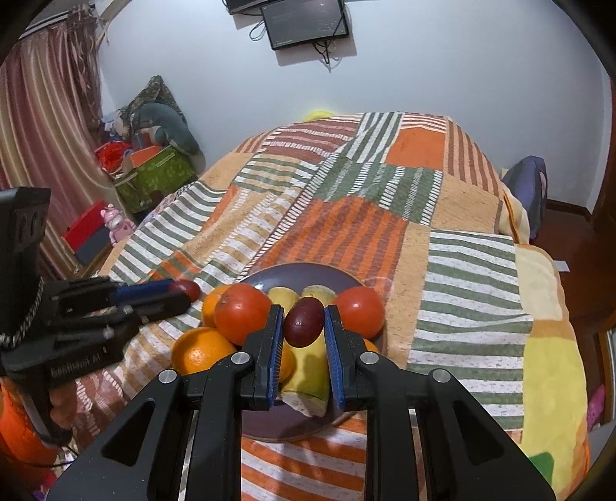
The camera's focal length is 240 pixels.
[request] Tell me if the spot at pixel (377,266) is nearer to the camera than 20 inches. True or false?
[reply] true
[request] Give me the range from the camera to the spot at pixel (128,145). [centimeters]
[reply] I'd estimate 120.1 centimeters.
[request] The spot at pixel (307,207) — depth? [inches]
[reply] I'd estimate 14.7 inches.
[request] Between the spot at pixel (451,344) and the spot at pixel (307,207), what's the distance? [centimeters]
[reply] 28.6 centimeters
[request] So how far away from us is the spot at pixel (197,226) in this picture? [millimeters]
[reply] Estimated at 423 millimeters.
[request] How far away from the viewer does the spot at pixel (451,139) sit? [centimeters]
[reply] The depth is 41.7 centimeters.
